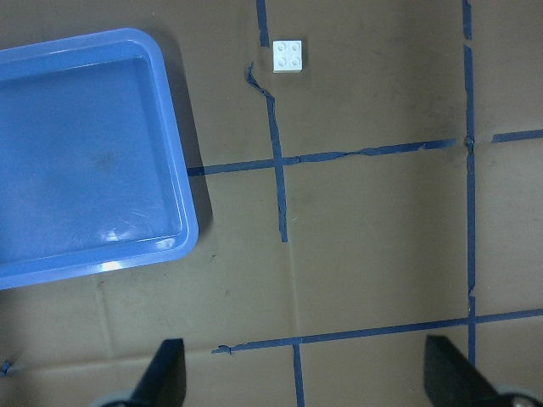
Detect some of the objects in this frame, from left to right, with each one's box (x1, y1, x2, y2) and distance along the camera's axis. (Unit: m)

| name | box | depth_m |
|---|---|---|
| blue plastic tray | [0, 29, 198, 288] | 0.479 |
| white toy brick | [273, 41, 302, 73] | 0.438 |

